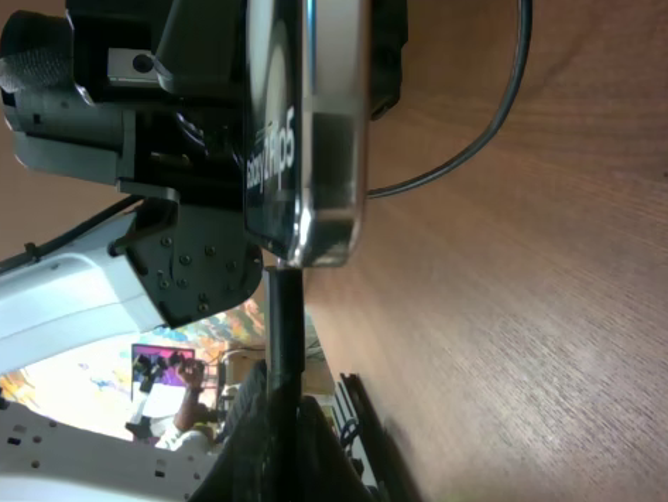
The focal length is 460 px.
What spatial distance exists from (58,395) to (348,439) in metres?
2.097

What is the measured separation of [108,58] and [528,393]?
0.292 metres

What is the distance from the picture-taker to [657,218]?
23.1 centimetres

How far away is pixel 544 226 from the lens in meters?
0.301

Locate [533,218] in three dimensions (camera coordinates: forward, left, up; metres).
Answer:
(0.312, -0.129, 0.021)

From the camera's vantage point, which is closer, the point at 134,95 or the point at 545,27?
the point at 134,95

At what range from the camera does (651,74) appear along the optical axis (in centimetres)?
24.2

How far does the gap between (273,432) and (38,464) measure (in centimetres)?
31.5

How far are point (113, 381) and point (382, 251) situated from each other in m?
1.980

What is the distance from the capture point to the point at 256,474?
61 mm

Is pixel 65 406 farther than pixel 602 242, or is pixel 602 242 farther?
pixel 65 406

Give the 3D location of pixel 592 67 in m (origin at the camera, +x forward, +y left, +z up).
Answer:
(0.279, -0.149, 0.107)

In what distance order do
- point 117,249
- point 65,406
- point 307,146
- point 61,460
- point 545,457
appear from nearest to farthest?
point 307,146
point 117,249
point 545,457
point 61,460
point 65,406

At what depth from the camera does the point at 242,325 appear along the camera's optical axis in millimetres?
2206

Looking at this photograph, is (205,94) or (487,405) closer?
(205,94)

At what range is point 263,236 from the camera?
0.073 meters

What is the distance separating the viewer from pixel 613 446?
0.785 feet

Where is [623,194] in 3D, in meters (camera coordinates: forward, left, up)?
(0.250, -0.149, 0.029)

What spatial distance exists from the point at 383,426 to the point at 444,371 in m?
0.137

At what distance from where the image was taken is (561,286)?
0.283 meters

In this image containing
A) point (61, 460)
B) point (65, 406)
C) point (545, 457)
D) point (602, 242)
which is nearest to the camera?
point (602, 242)

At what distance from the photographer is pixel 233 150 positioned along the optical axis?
0.203 meters

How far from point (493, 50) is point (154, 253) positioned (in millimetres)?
309
